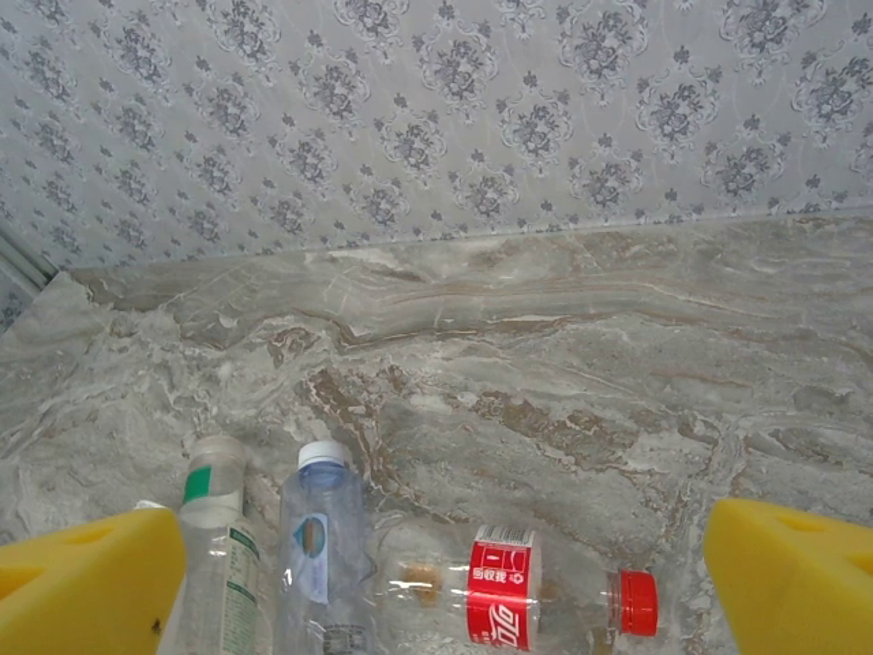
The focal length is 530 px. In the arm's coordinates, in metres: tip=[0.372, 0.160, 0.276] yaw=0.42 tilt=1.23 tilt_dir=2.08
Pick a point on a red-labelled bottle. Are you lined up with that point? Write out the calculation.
Red-labelled bottle: pixel (486, 586)
Spot straight below the gripper: below the picture
Error right in the picture ≈ -0.028 m
Error up in the picture ≈ 0.057 m
Picture right, in the arm's axes = (cos(yaw), sin(yaw)) = (cos(0.42), sin(0.42)) = (0.913, 0.408)
Picture up, in the arm's axes = (-sin(yaw), cos(yaw)) = (-0.408, 0.913)
Move = error right * picture right + error up * picture up = -0.028 * (0.913, 0.408) + 0.057 * (-0.408, 0.913) = (-0.049, 0.041) m
New position = tip + move = (0.372, 0.160) + (-0.049, 0.041) = (0.323, 0.201) m
Length of the move = sqrt((-0.049)^2 + 0.041^2) = 0.064 m
Lined up (within 0.02 m)? 0.064 >= 0.02, so no
